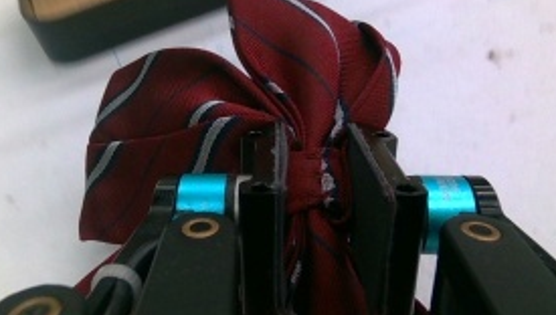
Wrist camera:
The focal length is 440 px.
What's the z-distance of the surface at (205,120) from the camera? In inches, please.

I'd estimate 4.8 in.

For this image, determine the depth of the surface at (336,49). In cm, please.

It's roughly 12.1 cm from the lens.

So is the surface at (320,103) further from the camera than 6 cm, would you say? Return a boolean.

True

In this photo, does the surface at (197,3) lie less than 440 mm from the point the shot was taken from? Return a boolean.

True

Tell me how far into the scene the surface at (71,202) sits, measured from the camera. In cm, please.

I'd say 18.1 cm.

